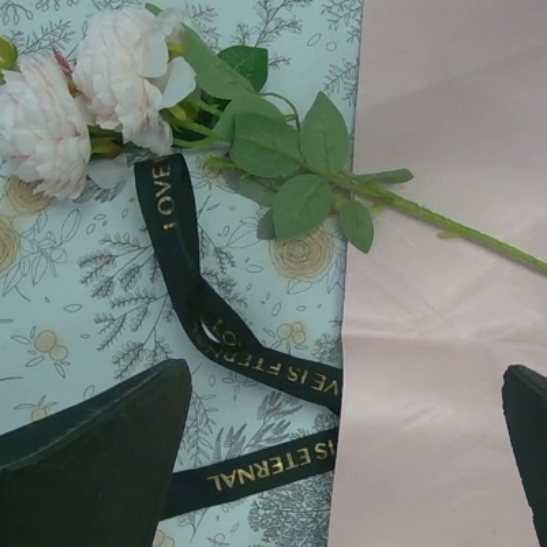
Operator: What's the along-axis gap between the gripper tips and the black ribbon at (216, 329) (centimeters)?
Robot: About 10.8 cm, forward only.
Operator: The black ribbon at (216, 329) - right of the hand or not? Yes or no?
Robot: No
